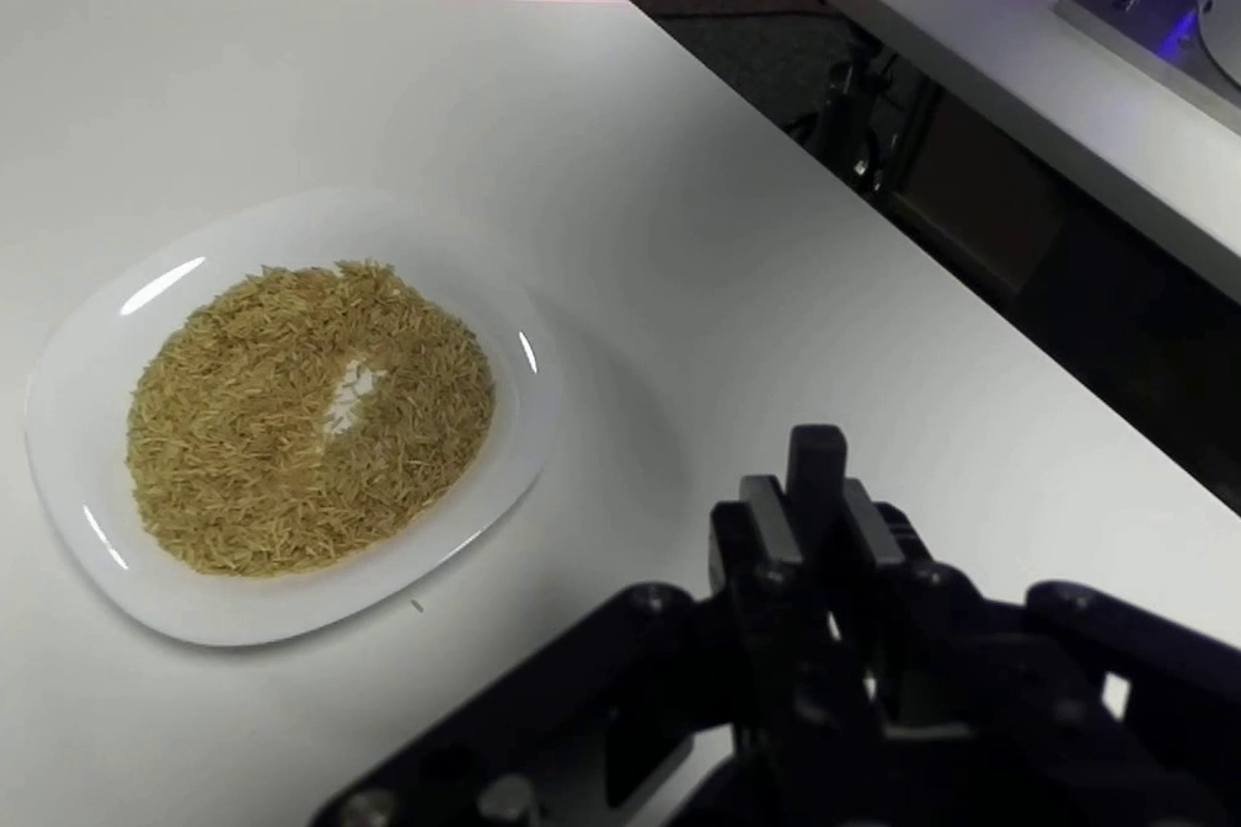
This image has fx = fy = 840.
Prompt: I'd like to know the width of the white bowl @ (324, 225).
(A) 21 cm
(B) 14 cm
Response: A

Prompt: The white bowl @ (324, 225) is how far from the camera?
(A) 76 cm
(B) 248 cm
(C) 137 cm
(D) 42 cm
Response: D

